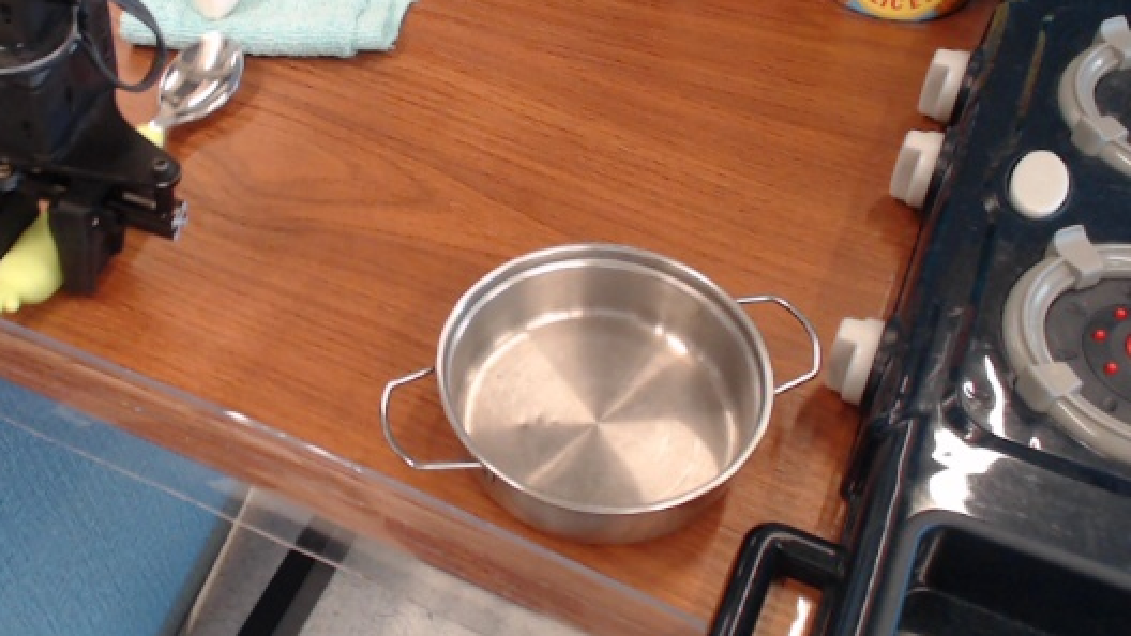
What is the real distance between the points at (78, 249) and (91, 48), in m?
0.067
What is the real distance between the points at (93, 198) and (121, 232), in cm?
3.9
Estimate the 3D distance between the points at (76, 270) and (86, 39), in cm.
8.2
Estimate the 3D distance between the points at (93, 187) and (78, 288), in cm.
4.8
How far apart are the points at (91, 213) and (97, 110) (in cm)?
3.5
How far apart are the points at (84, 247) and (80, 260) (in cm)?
0.9
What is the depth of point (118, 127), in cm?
42.2
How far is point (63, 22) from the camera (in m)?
0.387
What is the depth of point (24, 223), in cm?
46.7
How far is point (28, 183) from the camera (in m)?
0.430
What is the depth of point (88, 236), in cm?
42.3
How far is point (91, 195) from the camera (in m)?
0.420
